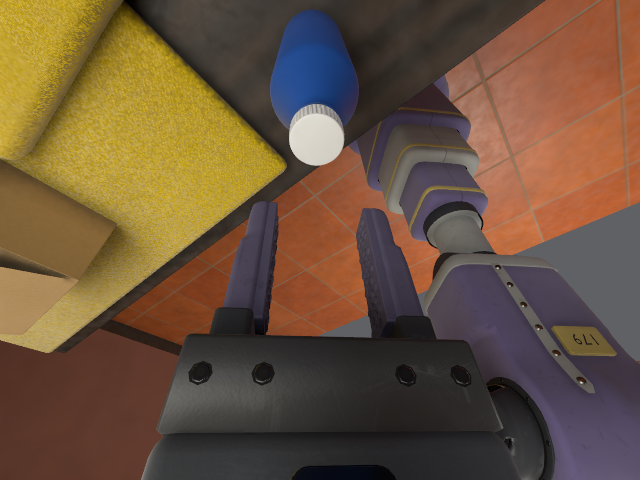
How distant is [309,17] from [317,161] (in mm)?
206

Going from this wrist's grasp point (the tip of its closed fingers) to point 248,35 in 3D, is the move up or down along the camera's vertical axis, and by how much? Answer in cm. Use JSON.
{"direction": "up", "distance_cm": 24.5}

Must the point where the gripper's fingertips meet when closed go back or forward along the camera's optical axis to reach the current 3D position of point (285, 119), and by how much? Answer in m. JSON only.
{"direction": "forward", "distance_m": 0.101}

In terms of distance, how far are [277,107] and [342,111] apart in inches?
2.19

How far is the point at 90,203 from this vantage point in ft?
1.654

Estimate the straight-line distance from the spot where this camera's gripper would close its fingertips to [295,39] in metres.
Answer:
0.195

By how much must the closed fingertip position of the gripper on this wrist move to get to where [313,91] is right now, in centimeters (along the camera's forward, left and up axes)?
(7.3, 0.4, 9.4)

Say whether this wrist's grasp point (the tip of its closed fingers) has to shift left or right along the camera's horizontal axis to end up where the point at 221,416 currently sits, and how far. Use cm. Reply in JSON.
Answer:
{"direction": "left", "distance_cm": 1.8}

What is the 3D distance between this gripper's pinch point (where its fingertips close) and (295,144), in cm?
8.1

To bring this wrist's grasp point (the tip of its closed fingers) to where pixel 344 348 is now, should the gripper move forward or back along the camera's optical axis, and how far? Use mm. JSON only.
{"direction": "back", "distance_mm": 62}

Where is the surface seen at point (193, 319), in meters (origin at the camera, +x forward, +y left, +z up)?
(2.443, 1.061, -0.667)

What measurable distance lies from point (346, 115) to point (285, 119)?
48 mm

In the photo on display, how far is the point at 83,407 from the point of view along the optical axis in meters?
2.013

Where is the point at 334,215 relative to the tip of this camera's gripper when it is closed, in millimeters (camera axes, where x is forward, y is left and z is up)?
(1554, -84, 132)

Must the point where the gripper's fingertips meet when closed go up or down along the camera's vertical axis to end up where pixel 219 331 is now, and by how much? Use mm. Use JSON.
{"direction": "down", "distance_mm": 33}

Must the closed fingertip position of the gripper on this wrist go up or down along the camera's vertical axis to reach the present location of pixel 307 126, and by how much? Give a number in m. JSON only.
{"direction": "up", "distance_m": 0.061}

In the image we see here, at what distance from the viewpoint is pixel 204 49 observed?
1.217 ft

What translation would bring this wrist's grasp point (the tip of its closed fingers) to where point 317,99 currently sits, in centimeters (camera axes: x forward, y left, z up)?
(7.0, 0.1, 8.7)

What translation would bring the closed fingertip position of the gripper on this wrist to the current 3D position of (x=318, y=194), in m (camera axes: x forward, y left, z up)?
(1.446, 0.008, 0.237)

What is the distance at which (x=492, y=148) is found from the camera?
141.4cm
